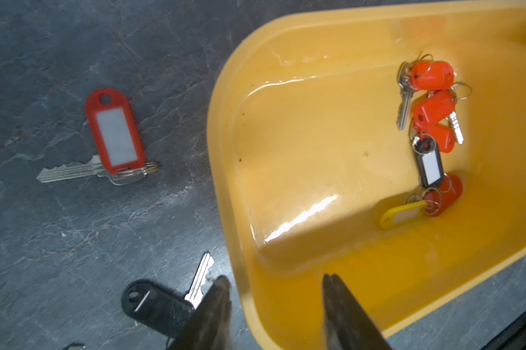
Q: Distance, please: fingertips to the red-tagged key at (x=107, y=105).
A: 12.9 cm
